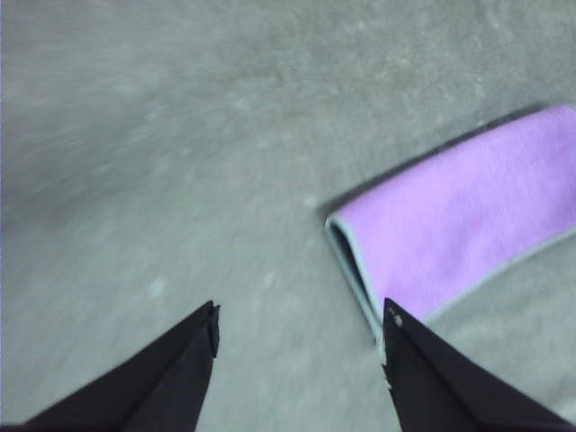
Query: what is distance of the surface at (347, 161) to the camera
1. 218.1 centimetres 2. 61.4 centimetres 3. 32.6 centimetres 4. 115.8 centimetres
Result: 3.
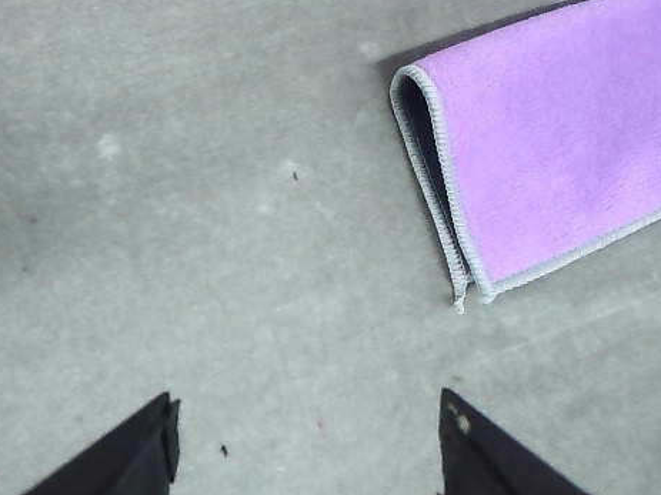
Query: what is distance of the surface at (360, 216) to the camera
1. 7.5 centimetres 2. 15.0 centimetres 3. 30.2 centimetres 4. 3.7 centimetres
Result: 3.
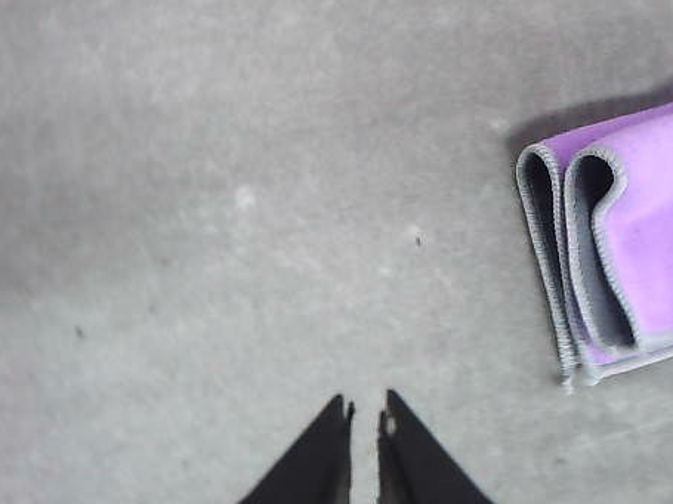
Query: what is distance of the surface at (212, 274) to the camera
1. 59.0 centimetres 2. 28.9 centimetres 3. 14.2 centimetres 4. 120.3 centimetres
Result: 2.
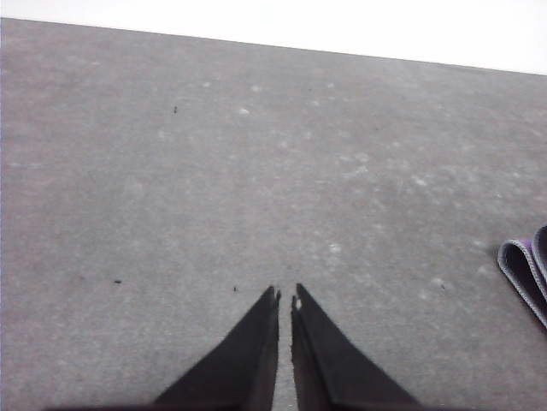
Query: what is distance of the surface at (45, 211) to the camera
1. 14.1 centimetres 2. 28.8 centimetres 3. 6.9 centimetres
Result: 2.
